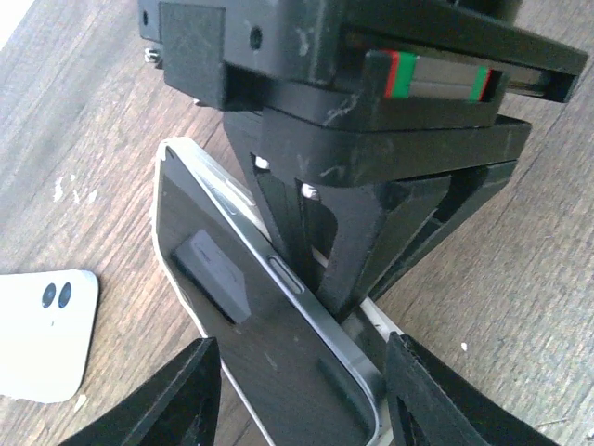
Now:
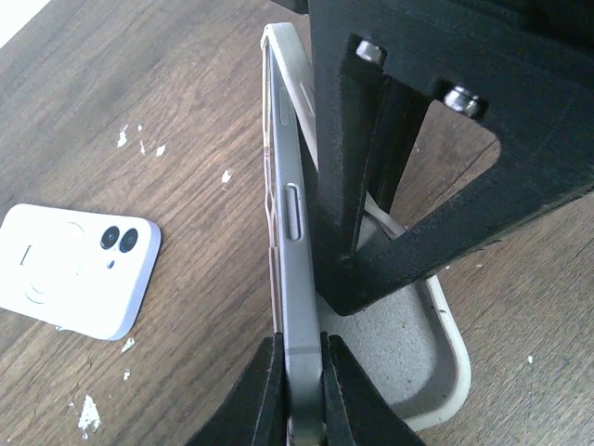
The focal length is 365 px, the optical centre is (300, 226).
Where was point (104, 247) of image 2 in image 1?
[45, 306]
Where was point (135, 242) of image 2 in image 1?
[70, 296]
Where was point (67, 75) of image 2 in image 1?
[5, 140]
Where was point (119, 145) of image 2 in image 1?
[56, 199]
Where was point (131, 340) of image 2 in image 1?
[82, 397]
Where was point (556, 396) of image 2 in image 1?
[496, 382]
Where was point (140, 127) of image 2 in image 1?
[73, 177]
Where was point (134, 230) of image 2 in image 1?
[68, 284]
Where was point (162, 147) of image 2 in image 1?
[94, 192]
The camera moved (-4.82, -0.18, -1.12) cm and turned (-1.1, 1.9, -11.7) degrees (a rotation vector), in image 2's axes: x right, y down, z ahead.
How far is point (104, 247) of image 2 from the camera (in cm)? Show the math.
In image 1: (45, 306)
Lens distortion: small
Without the rotation = (45, 306) rotated by (1.1, -1.9, 11.7) degrees = (17, 245)
Disparity in x = 17 − 104 = -87 px
Pixels from centre = 17 − 300 = -283 px
Depth = (focal length × move right − pixels from centre × move ahead) / disparity = (365 × (-4.82) − (-283) × (-1.12)) / (-87) = (-1759.3 − 316.96) / (-87) = -2076.26 / (-87) = 23.9 cm
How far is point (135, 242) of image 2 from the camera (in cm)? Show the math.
In image 1: (70, 296)
Lens distortion: small
Without the rotation = (70, 296) rotated by (1.1, -1.9, 11.7) degrees = (44, 240)
Disparity in x = 44 − 135 = -91 px
Pixels from centre = 44 − 300 = -256 px
Depth = (focal length × move right − pixels from centre × move ahead) / disparity = (365 × (-4.82) − (-256) × (-1.12)) / (-91) = (-1759.3 − 286.72) / (-91) = -2046.02 / (-91) = 22.5 cm
